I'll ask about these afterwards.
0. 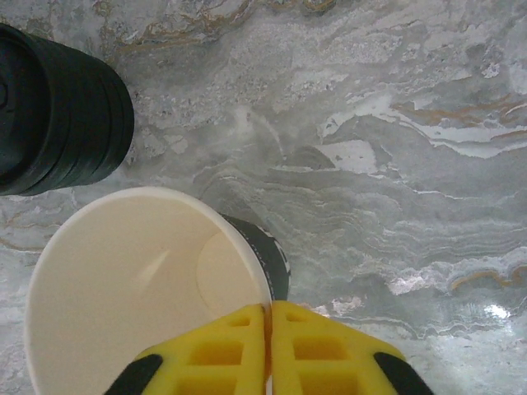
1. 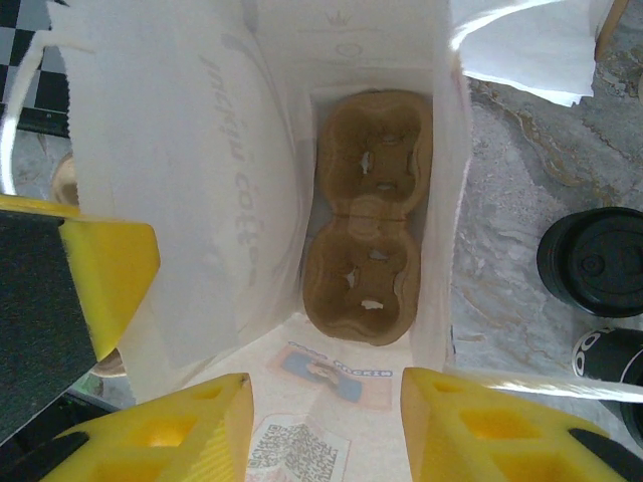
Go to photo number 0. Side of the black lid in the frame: left.
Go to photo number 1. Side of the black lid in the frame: right.
